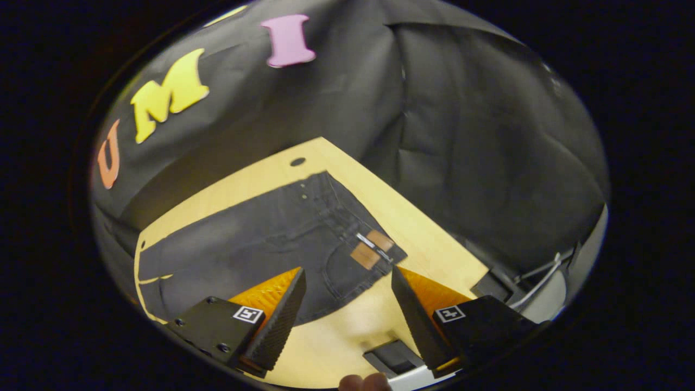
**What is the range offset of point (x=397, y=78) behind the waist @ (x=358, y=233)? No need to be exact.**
29 centimeters

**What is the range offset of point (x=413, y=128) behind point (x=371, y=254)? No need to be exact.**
47 centimeters

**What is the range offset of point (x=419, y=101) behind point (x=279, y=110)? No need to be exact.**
11 centimeters

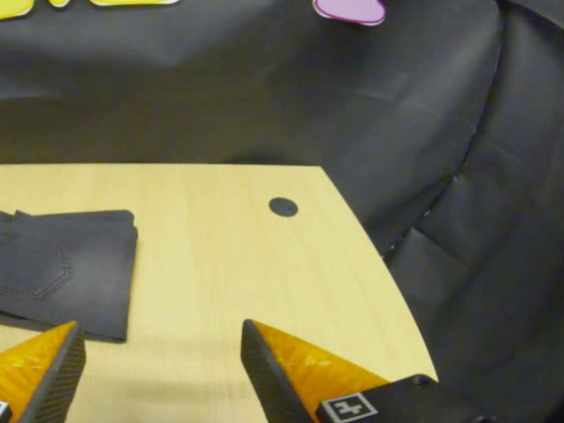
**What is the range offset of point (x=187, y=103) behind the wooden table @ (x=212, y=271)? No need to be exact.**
9 centimeters

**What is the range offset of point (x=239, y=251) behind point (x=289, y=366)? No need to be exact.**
38 centimeters

